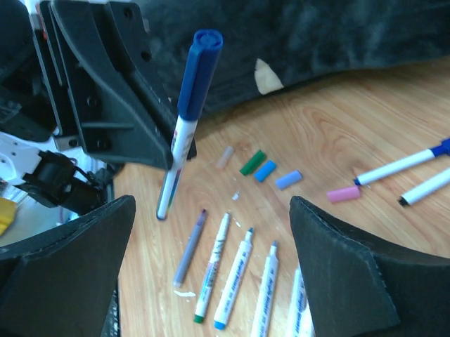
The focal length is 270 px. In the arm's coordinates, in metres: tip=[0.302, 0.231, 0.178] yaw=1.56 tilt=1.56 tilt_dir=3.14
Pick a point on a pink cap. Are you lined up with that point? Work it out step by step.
Pink cap: pixel (352, 192)
Where the gripper would land if lowered straight down: (309, 283)
Error right in the image ~ 0.064 m
Error up in the image ~ 0.075 m
Image right, in the arm's axes = (cos(yaw), sin(yaw)) = (cos(1.56), sin(1.56)) = (0.011, 1.000)
Image up, in the arm's axes = (-sin(yaw), cos(yaw)) = (-1.000, 0.011)
Move = error right * image right + error up * image up = 0.064 * (0.011, 1.000) + 0.075 * (-1.000, 0.011) = (-0.074, 0.065) m
Target = tip + move = (0.302, 0.231) + (-0.074, 0.065) = (0.228, 0.296) m
Length of the move = sqrt((-0.074)**2 + 0.065**2) = 0.098 m
Lined up (within 0.02 m)? 0.098 >= 0.02, so no
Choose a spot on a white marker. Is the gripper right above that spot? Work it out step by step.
White marker: pixel (242, 255)
Where the gripper would land if lowered straight down: (309, 283)
Error right in the image ~ -0.065 m
Error up in the image ~ 0.039 m
Image right, in the arm's axes = (cos(yaw), sin(yaw)) = (cos(1.56), sin(1.56)) = (0.011, 1.000)
Image up, in the arm's axes = (-sin(yaw), cos(yaw)) = (-1.000, 0.011)
Move = error right * image right + error up * image up = -0.065 * (0.011, 1.000) + 0.039 * (-1.000, 0.011) = (-0.040, -0.065) m
Target = tip + move = (0.302, 0.231) + (-0.040, -0.065) = (0.262, 0.166) m
Length of the move = sqrt((-0.040)**2 + (-0.065)**2) = 0.076 m
Lined up (within 0.02 m)? 0.076 >= 0.02, so no
